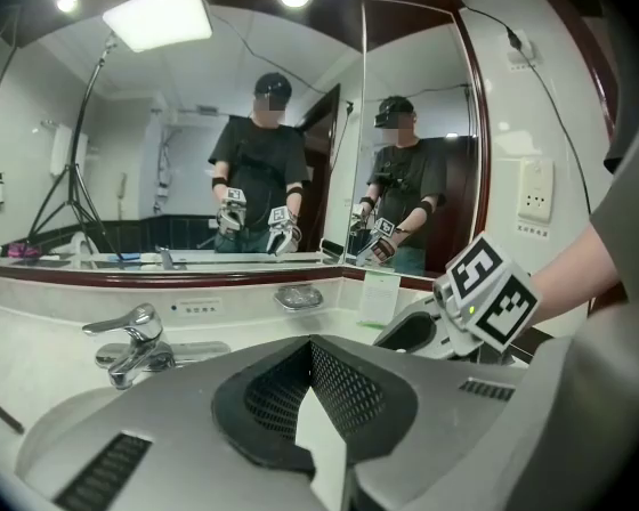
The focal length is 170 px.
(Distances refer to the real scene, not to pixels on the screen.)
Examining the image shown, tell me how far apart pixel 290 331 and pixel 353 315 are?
19.0 cm

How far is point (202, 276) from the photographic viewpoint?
12.11 inches

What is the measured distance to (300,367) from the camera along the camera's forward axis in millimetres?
93

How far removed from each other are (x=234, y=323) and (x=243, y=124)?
95.1cm

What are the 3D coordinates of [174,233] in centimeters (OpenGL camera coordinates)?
(-194.1, 28.9, -184.1)

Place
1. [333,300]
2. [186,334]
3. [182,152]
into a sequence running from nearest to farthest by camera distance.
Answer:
[186,334] < [333,300] < [182,152]

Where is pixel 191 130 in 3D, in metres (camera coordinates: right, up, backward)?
(-1.575, 1.562, -1.502)

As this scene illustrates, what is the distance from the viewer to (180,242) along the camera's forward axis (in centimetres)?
193.5

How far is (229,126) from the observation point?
2.341 ft

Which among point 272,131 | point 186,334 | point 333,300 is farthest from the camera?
point 272,131

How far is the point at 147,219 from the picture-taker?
50.87 inches

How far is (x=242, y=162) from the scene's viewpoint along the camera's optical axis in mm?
781

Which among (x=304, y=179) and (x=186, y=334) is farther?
(x=304, y=179)

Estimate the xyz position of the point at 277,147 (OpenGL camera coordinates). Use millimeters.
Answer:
(-221, 591, -824)

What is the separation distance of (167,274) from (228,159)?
2.452 feet

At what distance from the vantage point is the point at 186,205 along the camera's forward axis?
1.819 m

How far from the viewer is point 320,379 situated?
92mm

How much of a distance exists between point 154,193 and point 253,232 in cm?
162.9

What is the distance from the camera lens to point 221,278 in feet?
1.076

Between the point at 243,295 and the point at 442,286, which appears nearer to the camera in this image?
the point at 442,286

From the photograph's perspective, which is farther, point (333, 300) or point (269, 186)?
point (269, 186)

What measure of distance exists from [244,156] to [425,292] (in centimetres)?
97.7
